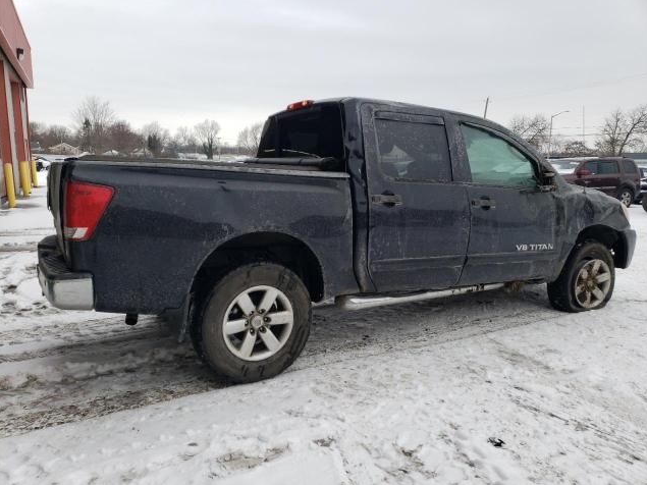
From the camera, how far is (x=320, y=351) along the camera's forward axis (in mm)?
3858

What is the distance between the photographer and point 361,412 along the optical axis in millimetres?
2803

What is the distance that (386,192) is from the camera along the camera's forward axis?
11.7 ft

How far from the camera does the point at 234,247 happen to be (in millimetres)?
3221

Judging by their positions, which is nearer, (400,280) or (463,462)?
(463,462)

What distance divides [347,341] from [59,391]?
2109 mm

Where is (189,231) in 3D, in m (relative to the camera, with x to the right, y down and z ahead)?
(-0.79, -0.06, 2.89)

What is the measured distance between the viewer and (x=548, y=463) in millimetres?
2358

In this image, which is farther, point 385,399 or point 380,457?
point 385,399

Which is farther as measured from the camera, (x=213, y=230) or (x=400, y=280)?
(x=400, y=280)

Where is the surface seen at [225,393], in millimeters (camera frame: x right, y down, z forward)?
(-606, 937, 3051)

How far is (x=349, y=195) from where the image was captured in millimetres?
3453

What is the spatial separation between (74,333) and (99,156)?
1985 mm

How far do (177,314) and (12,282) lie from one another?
377 centimetres

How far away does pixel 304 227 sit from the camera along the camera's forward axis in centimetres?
326

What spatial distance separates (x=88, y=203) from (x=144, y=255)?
0.41m

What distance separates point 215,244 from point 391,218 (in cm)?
132

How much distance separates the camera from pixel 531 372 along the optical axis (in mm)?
3438

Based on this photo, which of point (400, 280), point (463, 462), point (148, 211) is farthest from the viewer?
point (400, 280)

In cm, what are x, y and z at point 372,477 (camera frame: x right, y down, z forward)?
(22, 106, 222)

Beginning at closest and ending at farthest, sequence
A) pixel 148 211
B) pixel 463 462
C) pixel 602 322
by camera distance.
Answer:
pixel 463 462 → pixel 148 211 → pixel 602 322

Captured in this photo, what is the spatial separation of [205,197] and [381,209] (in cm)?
129

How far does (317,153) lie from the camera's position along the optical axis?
3.86m
